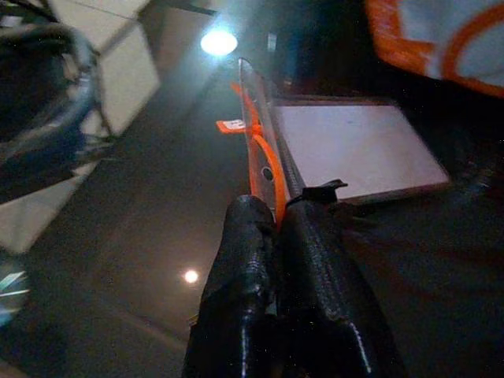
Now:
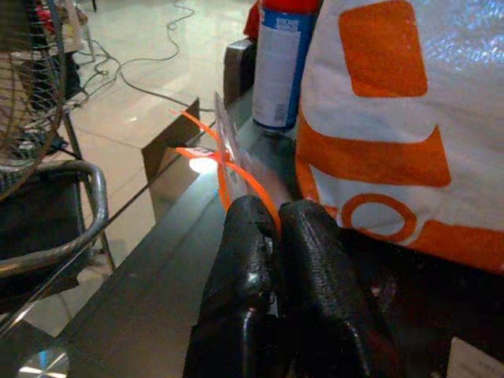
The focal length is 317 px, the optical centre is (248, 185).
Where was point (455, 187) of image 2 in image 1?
out of view
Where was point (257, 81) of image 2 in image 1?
out of view
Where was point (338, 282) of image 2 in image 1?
on the gripper
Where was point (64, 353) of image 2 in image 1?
[23, 271]
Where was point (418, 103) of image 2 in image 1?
out of view
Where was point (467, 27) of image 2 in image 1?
out of view
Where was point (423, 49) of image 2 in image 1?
out of view
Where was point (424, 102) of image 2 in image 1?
out of view
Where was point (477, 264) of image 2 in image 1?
out of view
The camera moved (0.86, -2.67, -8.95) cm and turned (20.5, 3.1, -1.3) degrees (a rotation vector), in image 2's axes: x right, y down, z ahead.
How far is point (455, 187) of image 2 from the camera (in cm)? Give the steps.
Match in image 1: out of view, so can't triangulate
Estimated depth ≈ 20.4 cm
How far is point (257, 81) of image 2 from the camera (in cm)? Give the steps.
Match in image 1: out of view, so can't triangulate
Estimated depth ≈ 38.2 cm
